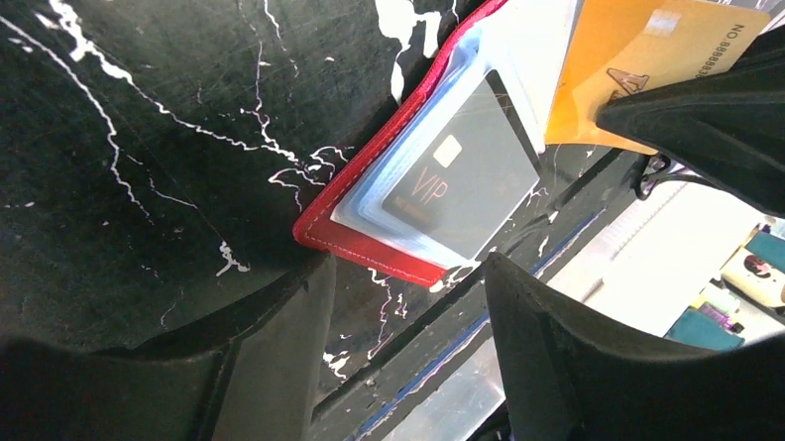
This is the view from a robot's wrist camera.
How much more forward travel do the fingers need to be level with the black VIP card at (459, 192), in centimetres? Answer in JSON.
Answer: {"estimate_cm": 2.3}
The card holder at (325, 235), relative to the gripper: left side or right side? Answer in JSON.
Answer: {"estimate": "left"}
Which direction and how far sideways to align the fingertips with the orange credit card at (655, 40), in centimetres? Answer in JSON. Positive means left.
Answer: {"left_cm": -8.7}
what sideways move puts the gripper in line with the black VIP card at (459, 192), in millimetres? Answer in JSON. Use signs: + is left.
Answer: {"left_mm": -20}
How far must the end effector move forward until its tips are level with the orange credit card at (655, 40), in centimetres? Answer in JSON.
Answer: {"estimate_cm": 5.8}
